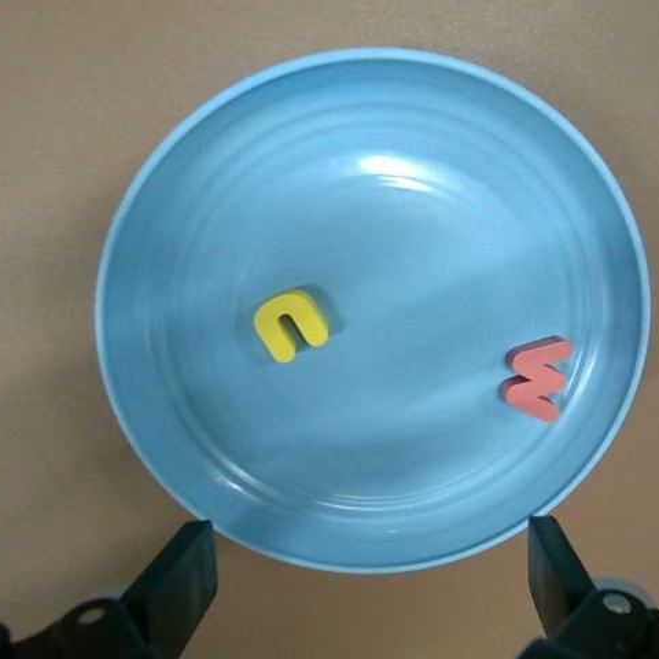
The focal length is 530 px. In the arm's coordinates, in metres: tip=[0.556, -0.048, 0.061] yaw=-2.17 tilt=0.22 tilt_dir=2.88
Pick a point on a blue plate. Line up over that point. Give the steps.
Blue plate: pixel (402, 186)
Spot straight below the gripper: (369, 427)
Error right in the picture ≈ 0.015 m
Error up in the picture ≈ 0.097 m
Picture right, in the arm's axes = (cos(yaw), sin(yaw)) = (cos(-2.17), sin(-2.17)) = (-0.564, -0.826)
Picture up, in the arm's axes = (-sin(yaw), cos(yaw)) = (0.826, -0.564)
Move = error right × picture right + error up × picture up = 0.015 × (-0.564, -0.826) + 0.097 × (0.826, -0.564) = (0.072, -0.067) m
New position = tip + move = (0.556, -0.048) + (0.072, -0.067) = (0.628, -0.115) m
Length of the move = √(0.072² + (-0.067)²) = 0.098 m
Lined up already (within 0.02 m)? 0.098 ≥ 0.02, so no
